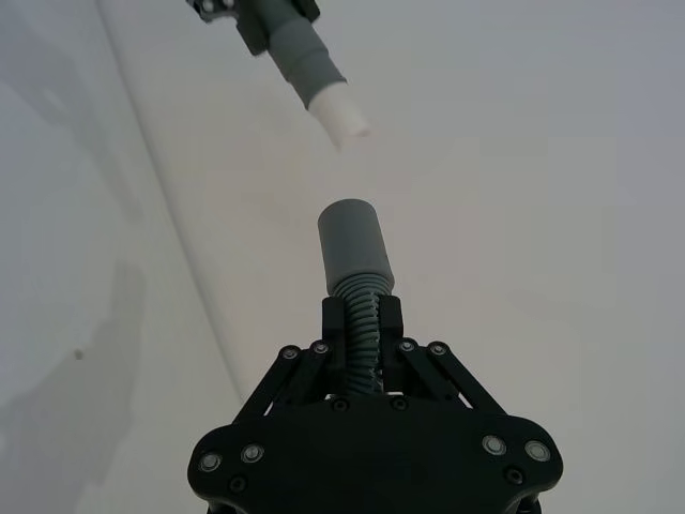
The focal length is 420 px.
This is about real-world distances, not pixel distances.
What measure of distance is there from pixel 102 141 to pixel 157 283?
0.112 meters

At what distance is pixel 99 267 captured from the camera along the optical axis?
0.834 feet

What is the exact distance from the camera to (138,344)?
0.850 feet

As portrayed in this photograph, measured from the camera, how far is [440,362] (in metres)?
0.144

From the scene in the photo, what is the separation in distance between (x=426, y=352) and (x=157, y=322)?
0.204 meters

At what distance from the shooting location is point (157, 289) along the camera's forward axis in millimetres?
294

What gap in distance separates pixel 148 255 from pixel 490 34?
40.1 cm

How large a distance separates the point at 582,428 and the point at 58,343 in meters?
0.428

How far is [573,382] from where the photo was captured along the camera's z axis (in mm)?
394

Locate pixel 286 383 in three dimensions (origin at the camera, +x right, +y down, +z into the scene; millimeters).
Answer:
(-19, 42, 140)

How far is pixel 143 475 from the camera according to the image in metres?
0.225

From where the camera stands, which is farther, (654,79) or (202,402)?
(654,79)

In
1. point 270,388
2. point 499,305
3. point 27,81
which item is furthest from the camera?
point 499,305

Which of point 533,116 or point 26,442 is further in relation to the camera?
point 533,116

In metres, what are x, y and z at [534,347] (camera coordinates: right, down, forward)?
(0.181, 0.086, 0.399)

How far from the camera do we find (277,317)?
1.446 feet

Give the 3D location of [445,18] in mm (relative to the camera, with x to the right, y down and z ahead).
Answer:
(108, -254, 444)

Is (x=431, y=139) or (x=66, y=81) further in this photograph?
(x=431, y=139)

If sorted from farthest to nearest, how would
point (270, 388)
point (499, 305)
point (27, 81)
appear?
point (499, 305) > point (27, 81) > point (270, 388)

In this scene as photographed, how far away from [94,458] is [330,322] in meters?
0.148

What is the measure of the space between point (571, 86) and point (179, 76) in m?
0.408

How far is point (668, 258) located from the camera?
1.275 ft

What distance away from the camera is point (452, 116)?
0.431 metres
